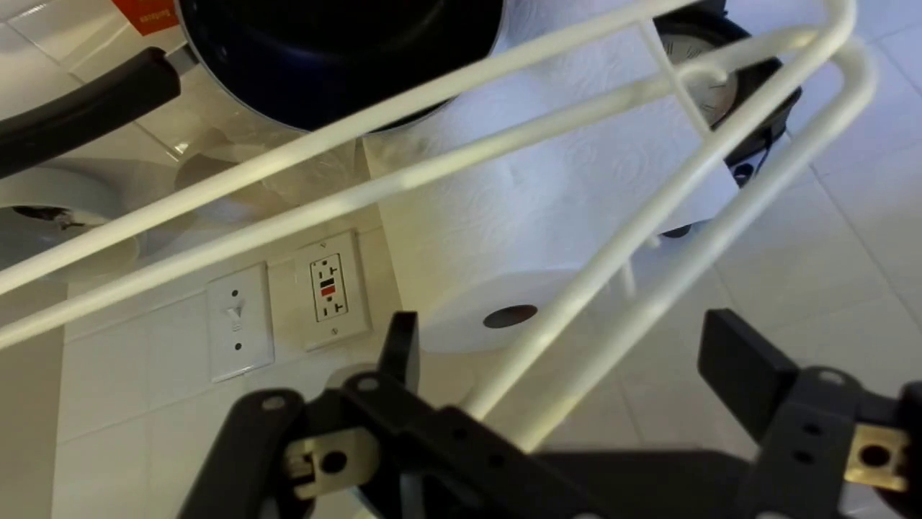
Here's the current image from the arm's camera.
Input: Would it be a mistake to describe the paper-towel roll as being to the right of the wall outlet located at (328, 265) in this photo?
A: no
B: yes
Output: A
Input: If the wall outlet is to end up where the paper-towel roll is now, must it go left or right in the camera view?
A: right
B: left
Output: A
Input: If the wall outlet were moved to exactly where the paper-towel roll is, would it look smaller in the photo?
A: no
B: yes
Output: A
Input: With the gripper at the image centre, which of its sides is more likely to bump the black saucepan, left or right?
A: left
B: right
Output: A
